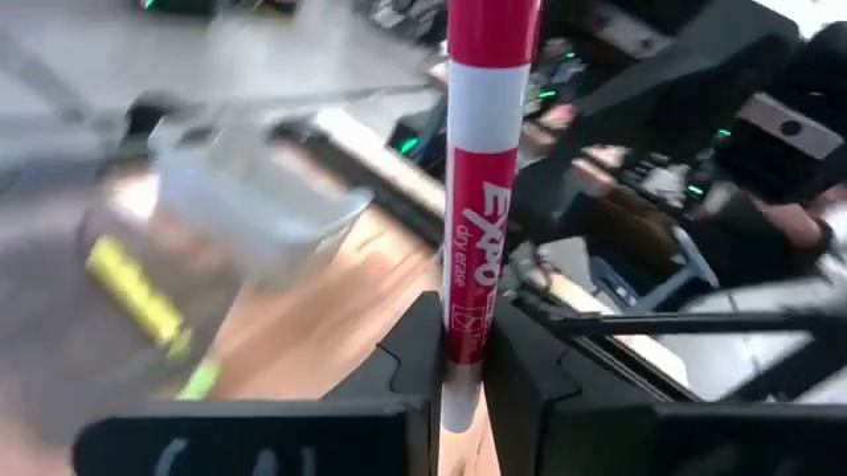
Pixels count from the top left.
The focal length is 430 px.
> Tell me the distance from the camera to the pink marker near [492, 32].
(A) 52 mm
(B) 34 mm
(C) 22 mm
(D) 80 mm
A
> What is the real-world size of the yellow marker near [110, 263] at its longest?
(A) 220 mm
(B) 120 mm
B
